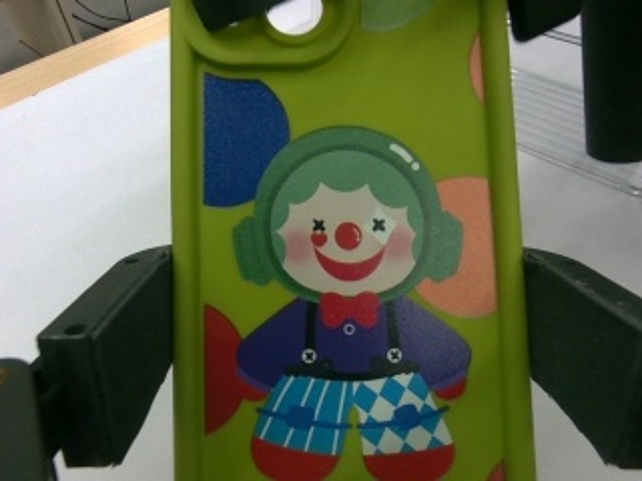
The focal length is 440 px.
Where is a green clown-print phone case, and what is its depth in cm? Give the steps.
Position in the image: (352, 355)
Edges: (173, 242), (518, 238)
Size in the image = √((518 − 173)² + (242 − 238)²) = 345 px
Real size ≈ 7.4 cm
Distance = focal length × real size ÷ size in the image = 440 × 7.4 ÷ 345 = 9.4 cm
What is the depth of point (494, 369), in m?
0.091
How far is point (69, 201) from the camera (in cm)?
25.4
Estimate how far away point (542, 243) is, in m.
0.237
